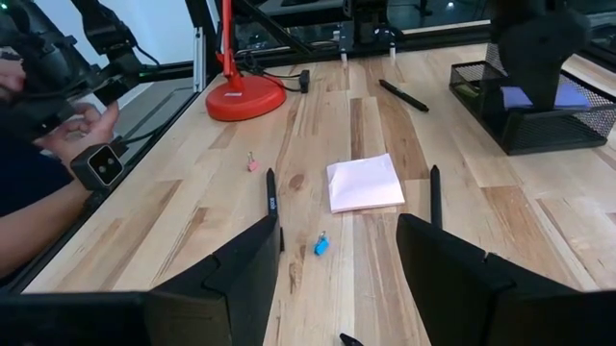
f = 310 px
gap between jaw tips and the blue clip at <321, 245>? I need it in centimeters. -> approximately 18.6cm
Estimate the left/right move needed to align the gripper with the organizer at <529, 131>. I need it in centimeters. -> right by 22.0cm
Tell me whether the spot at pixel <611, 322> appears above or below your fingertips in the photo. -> below
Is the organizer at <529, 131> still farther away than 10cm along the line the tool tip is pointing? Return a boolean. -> true
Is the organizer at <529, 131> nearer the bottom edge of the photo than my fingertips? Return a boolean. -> false
